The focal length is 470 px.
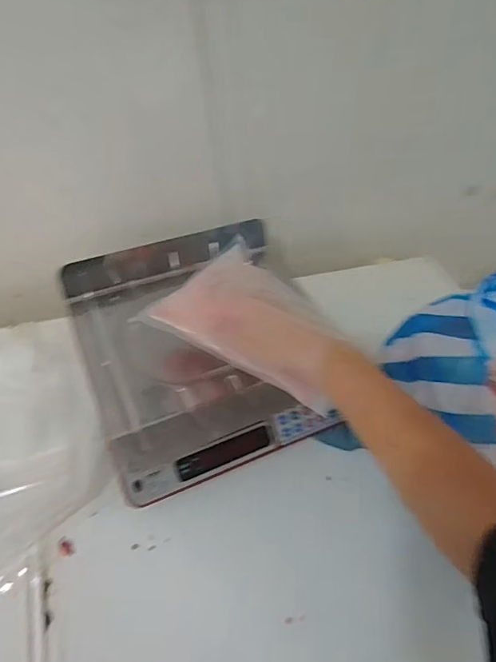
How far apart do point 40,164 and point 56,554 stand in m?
0.580

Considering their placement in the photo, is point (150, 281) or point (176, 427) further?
point (150, 281)

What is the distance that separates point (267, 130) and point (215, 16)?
0.187m

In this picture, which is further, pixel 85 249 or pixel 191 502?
pixel 85 249

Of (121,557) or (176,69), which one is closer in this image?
(121,557)

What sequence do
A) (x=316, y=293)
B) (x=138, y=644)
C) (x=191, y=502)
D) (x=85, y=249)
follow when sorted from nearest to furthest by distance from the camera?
(x=138, y=644)
(x=191, y=502)
(x=85, y=249)
(x=316, y=293)

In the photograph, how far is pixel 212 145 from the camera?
710mm

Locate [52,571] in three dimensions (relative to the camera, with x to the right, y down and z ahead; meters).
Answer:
(-0.236, 0.288, 0.560)

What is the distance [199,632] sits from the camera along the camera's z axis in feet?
1.829

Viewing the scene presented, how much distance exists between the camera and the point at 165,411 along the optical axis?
606 mm

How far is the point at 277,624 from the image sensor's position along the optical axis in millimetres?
571

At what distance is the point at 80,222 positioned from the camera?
0.816 metres

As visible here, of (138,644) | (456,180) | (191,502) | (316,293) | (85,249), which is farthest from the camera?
(316,293)

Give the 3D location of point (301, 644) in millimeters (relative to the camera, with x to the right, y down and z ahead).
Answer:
(62, 367, 558)

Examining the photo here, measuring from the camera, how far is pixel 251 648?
0.556 metres

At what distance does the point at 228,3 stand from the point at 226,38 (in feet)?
0.133

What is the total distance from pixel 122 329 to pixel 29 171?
316 millimetres

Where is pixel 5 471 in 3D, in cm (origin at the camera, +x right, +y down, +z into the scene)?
(-33.5, 19.3, 63.7)

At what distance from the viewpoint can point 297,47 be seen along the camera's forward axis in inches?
24.61

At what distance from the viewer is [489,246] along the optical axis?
3.409 ft

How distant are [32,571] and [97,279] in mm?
395

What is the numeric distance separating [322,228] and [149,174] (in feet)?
1.084

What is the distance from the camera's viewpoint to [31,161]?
732 millimetres
